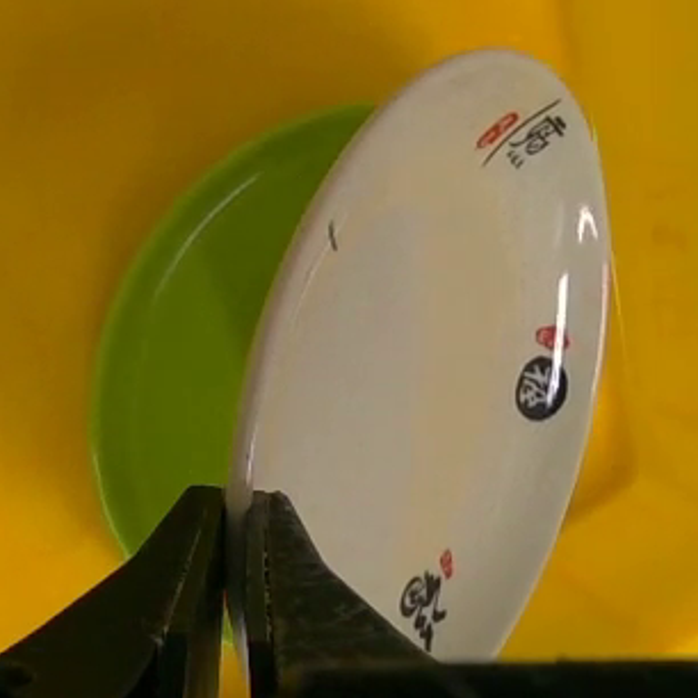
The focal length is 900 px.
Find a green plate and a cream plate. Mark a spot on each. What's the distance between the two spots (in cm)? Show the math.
Green plate: at (185, 366), depth ~ 21.9 cm
Cream plate: at (439, 366), depth ~ 20.6 cm
Gap in the image plane ~ 5.9 cm
Depth gap = 21.9 - 20.6 = 1.3 cm
Total distance = sqrt(gap in the image plane**2 + depth gap**2) = sqrt(5.9**2 + 1.3**2) = 6.0 cm
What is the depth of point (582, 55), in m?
0.234
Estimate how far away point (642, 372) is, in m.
0.270
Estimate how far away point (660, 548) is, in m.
0.277
